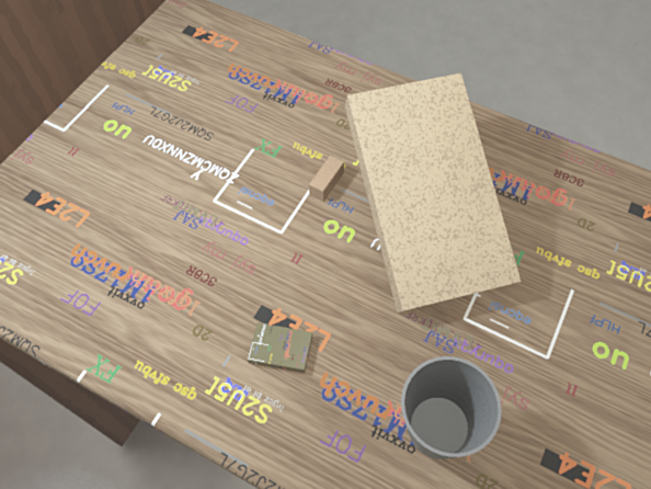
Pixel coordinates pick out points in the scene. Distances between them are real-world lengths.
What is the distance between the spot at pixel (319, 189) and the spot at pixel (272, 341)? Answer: 194 millimetres
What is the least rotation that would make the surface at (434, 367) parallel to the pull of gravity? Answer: 10 deg
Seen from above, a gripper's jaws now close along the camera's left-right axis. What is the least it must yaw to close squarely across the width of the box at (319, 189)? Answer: 33 deg
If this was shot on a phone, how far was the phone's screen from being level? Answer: 29 deg
